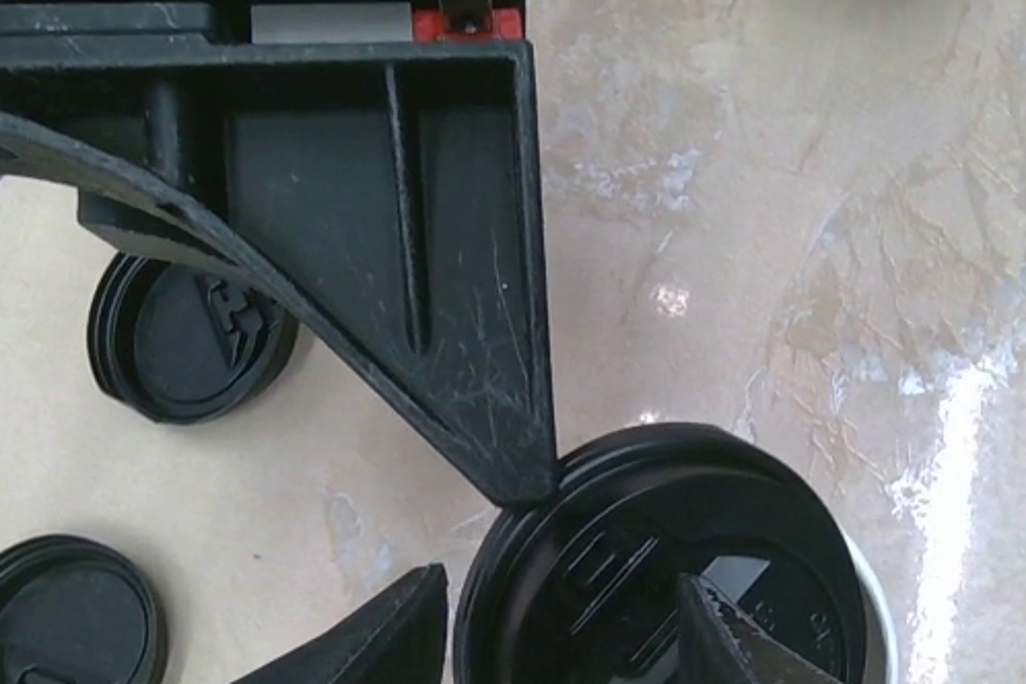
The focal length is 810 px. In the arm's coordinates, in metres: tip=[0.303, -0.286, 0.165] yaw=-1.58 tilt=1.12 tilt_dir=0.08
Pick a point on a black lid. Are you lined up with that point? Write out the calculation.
Black lid: pixel (186, 343)
Going straight down, the gripper lands at: (568, 598)
Error right in the image ≈ -0.192 m
Error up in the image ≈ 0.123 m
Image right, in the arm's axes = (cos(yaw), sin(yaw)) = (cos(-1.58), sin(-1.58)) = (-0.009, -1.000)
Image up, in the arm's axes = (-sin(yaw), cos(yaw)) = (1.000, -0.009)
Move = error right × image right + error up × image up = -0.192 × (-0.009, -1.000) + 0.123 × (1.000, -0.009) = (0.125, 0.191) m
Goal = tip + move = (0.303, -0.286) + (0.125, 0.191) = (0.428, -0.095) m
Distance to move = √(0.125² + 0.191²) = 0.228 m
Lined up (within 0.02 m)? 0.228 ≥ 0.02, so no
